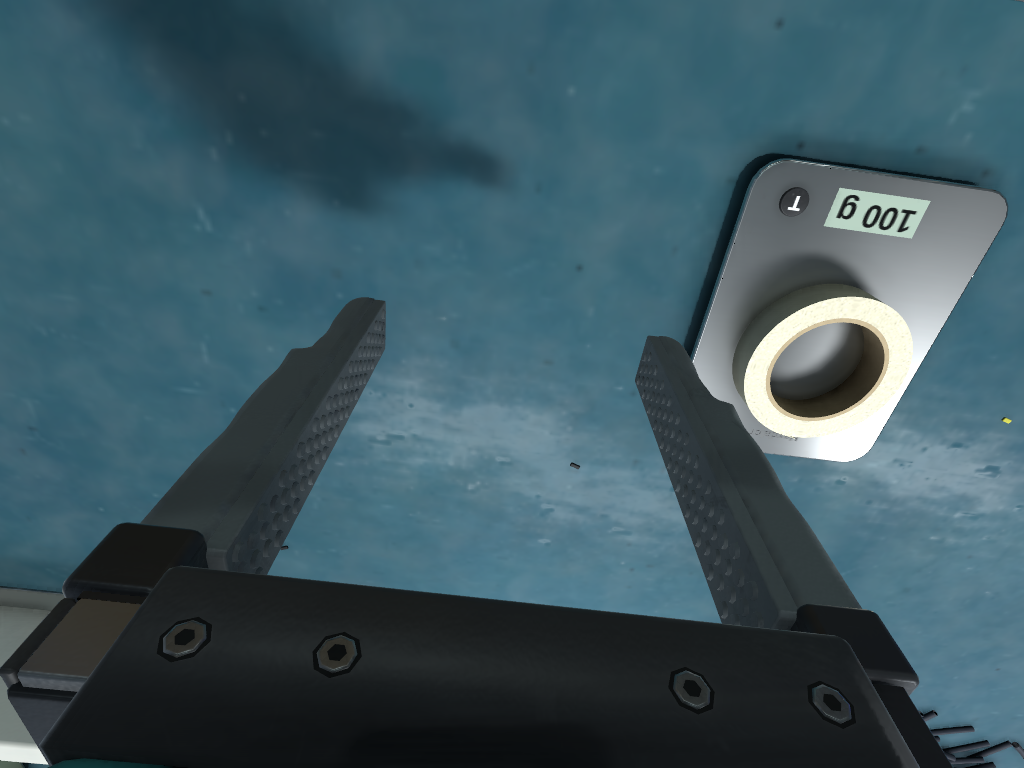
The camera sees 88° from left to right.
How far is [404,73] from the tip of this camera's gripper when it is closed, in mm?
244

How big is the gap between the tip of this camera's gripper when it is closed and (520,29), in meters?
0.241

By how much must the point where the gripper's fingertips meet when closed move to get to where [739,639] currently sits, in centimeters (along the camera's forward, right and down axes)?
(-10.6, 2.6, 4.3)

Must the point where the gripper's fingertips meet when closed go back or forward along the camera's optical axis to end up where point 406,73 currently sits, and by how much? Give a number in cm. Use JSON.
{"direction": "forward", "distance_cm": 15.5}

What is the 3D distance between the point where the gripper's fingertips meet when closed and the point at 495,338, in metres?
0.244

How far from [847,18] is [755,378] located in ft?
0.718

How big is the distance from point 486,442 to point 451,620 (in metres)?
0.403

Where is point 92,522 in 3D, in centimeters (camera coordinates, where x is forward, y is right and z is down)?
(52.0, -41.2, 13.6)

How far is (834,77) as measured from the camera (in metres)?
0.319

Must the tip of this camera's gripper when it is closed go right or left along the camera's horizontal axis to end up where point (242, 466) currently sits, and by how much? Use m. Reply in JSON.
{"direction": "left", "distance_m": 0.046}

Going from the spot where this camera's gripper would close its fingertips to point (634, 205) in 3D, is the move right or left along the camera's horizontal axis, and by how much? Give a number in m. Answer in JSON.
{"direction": "right", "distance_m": 0.082}

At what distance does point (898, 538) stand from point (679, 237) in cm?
38.2

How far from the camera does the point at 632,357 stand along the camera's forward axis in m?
0.416

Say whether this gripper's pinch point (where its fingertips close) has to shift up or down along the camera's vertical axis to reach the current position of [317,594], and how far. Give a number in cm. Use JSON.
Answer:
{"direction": "down", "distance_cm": 3.7}

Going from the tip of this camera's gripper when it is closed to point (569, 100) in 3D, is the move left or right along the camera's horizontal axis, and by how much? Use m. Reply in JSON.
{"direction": "right", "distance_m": 0.035}

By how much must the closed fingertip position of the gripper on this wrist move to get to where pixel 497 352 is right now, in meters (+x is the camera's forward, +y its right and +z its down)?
(0.249, -0.012, -0.011)

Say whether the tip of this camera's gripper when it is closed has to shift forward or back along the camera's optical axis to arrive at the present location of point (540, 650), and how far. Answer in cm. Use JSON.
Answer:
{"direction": "back", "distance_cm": 11.1}

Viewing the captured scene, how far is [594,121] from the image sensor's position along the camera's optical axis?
1.094ft

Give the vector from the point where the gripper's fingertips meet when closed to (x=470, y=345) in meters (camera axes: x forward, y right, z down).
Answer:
(0.246, -0.033, -0.017)

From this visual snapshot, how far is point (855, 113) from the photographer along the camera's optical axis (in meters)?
0.328
